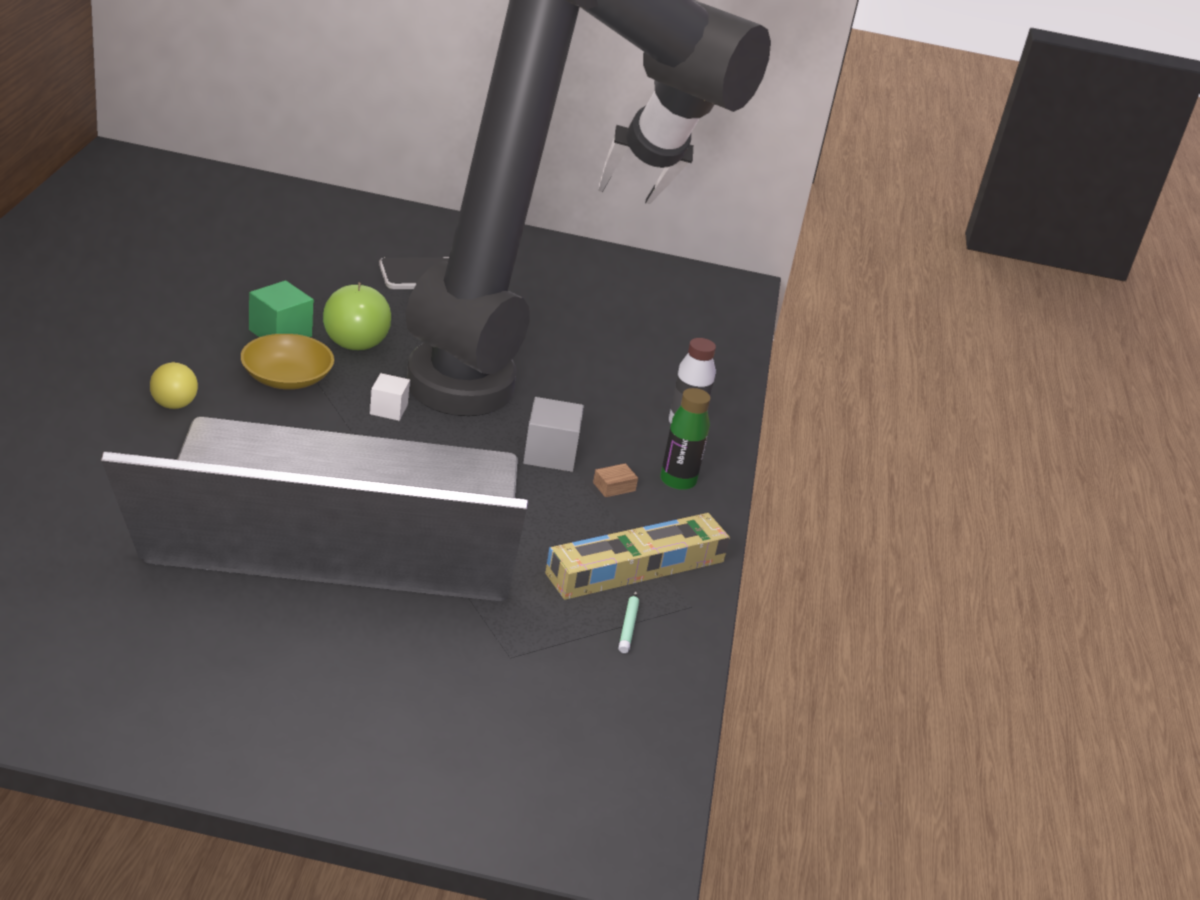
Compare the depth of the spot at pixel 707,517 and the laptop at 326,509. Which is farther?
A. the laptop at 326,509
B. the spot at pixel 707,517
B.
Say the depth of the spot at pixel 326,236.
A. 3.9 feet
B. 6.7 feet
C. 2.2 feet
B.
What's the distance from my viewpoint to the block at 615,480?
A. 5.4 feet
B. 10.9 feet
A.
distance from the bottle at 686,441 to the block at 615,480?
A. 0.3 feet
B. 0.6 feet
A.
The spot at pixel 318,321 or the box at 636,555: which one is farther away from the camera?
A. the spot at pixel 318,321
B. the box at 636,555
A.
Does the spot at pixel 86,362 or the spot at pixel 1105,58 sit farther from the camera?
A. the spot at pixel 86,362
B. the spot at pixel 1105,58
B.
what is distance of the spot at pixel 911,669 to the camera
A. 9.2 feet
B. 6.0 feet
A.
